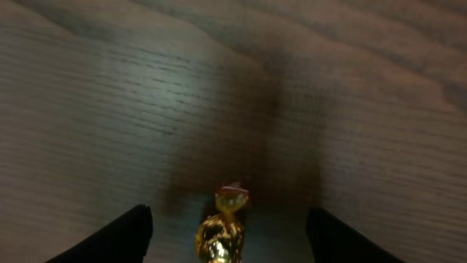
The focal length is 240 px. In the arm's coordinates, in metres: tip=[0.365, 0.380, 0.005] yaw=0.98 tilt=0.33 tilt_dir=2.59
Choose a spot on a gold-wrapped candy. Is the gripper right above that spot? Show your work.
Gold-wrapped candy: at (222, 226)
Going straight down, the gripper lands at: (233, 207)
Offset right in the image ≈ -0.004 m
Offset up in the image ≈ -0.008 m
Image right, in the arm's axes = (cos(yaw), sin(yaw)) = (cos(0.98), sin(0.98)) = (0.557, 0.830)
Image up, in the arm's axes = (-sin(yaw), cos(yaw)) = (-0.830, 0.557)
Move = offset right × image right + offset up × image up = -0.004 × (0.557, 0.830) + (-0.008) × (-0.830, 0.557) = (0.004, -0.008) m
Goal = tip + move = (0.365, 0.380) + (0.004, -0.008) = (0.369, 0.372) m
Length of the move = √(0.004² + (-0.008)²) = 0.009 m
Lined up (within 0.02 m)? 0.009 < 0.02, so yes
